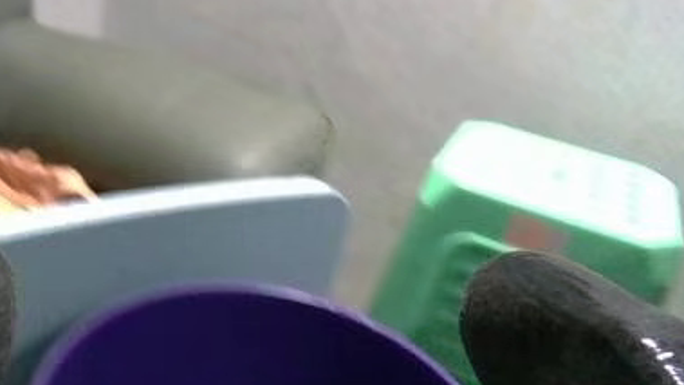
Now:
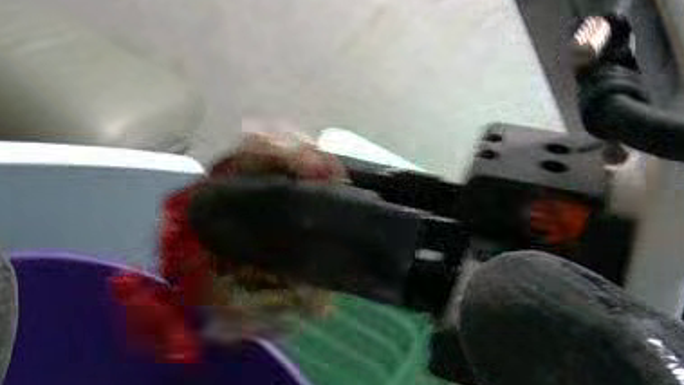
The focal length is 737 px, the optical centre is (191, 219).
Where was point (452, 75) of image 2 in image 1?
[592, 44]
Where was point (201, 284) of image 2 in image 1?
moved
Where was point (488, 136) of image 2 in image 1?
moved
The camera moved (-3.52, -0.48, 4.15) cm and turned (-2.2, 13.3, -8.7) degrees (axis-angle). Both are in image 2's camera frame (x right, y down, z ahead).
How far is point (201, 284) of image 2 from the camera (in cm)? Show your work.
Same point in image 1: it moved, so can't triangulate
Depth by eye ≈ 23.3 cm
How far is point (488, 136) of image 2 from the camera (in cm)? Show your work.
Same point in image 1: it moved, so can't triangulate
Depth by eye ≈ 19.9 cm
